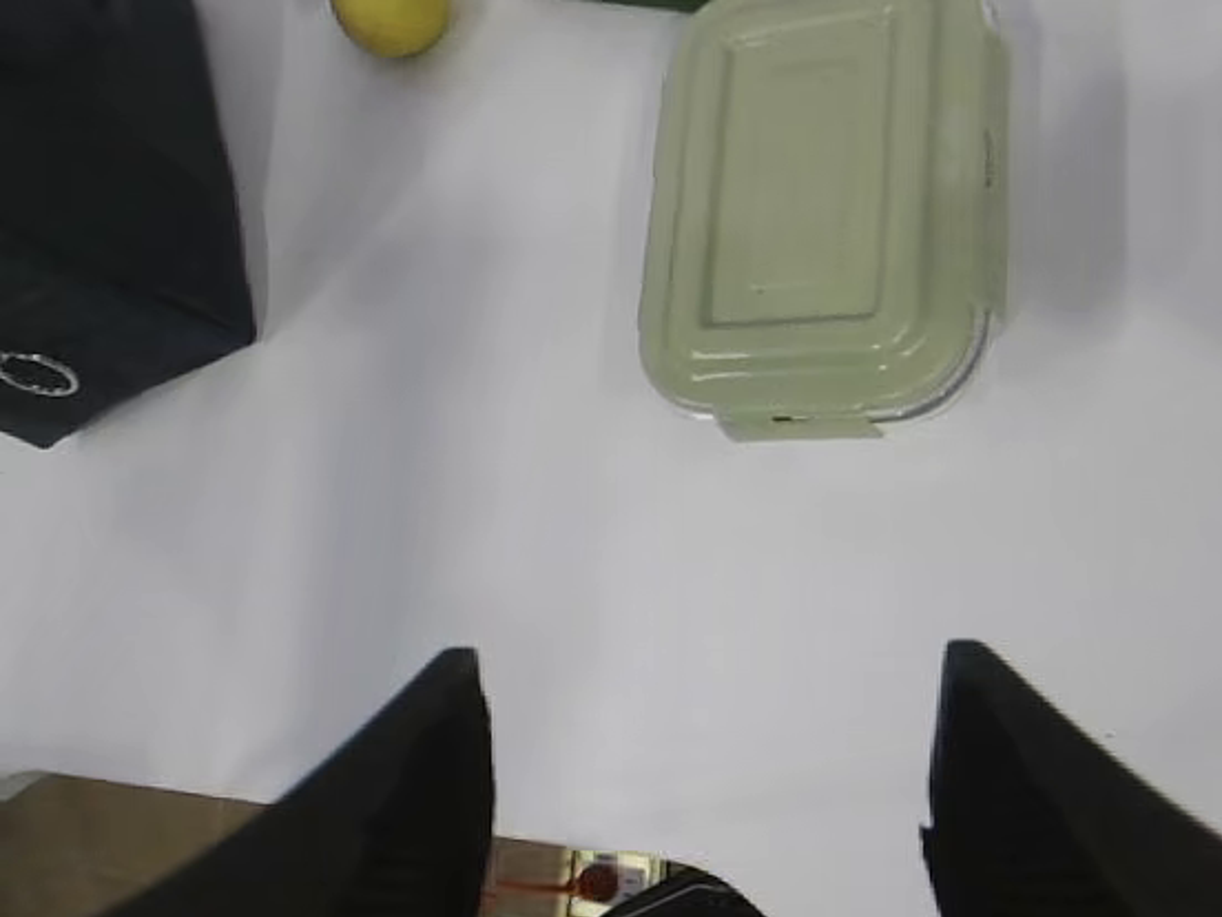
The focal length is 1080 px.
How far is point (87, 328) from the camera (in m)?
0.42
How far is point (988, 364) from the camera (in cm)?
34.2
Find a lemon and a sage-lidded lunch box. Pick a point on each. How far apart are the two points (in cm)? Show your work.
Lemon: at (395, 34), depth ≈ 45.2 cm
Sage-lidded lunch box: at (824, 297), depth ≈ 30.3 cm
Gap in the image plane ≈ 21.1 cm
Depth gap = 45.2 - 30.3 = 14.9 cm
Distance = sqrt(gap in the image plane^2 + depth gap^2) = sqrt(21.1^2 + 14.9^2) = 25.8 cm
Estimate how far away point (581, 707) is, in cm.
37.1
